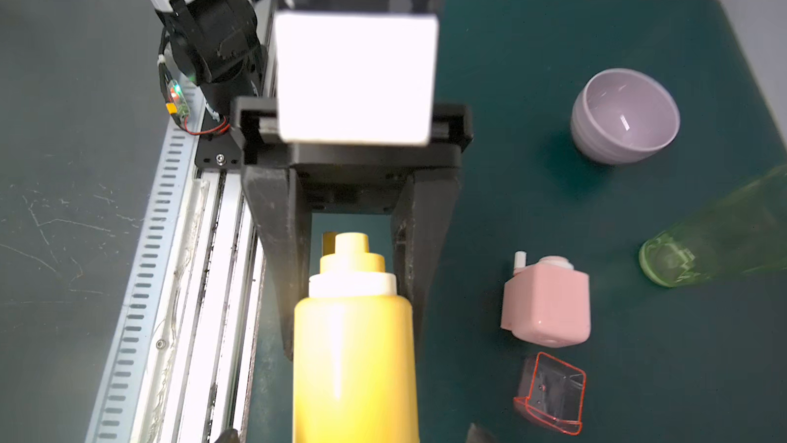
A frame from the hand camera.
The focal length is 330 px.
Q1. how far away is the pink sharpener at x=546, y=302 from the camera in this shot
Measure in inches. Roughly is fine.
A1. 12 in

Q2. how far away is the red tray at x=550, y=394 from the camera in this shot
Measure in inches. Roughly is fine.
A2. 14 in

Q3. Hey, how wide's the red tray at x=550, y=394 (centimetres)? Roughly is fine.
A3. 7 cm

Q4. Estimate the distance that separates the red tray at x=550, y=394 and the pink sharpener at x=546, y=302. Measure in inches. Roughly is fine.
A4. 4 in

